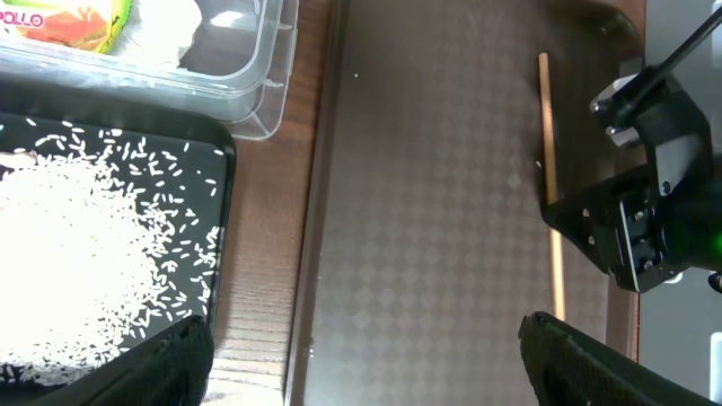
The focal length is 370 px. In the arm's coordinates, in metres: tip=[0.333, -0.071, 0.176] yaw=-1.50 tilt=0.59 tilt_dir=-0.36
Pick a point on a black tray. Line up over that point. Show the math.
Black tray: pixel (46, 105)
Where the gripper would land: (295, 267)
Offset right in the image ≈ -0.158 m
Offset up in the image ≈ 0.103 m
Image right, in the arm's axes = (cos(yaw), sin(yaw)) = (cos(-1.50), sin(-1.50)) = (0.071, -0.997)
Image up, in the arm's axes = (-sin(yaw), cos(yaw)) = (0.997, 0.071)
Move = offset right * image right + offset up * image up = -0.158 * (0.071, -0.997) + 0.103 * (0.997, 0.071) = (0.091, 0.165) m
Goal = tip + move = (0.333, -0.071) + (0.091, 0.165) = (0.424, 0.094) m
Length of the move = sqrt(0.091^2 + 0.165^2) = 0.188 m
Lined up to begin with (within 0.02 m)? 0.188 >= 0.02, so no
